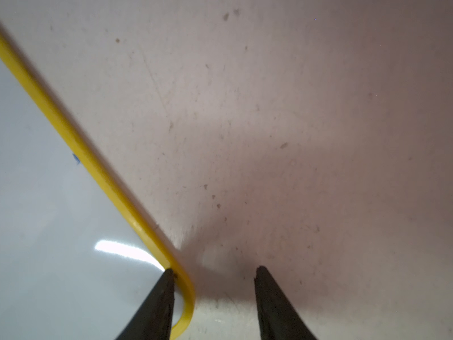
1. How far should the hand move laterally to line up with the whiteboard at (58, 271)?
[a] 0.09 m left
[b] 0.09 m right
[a]
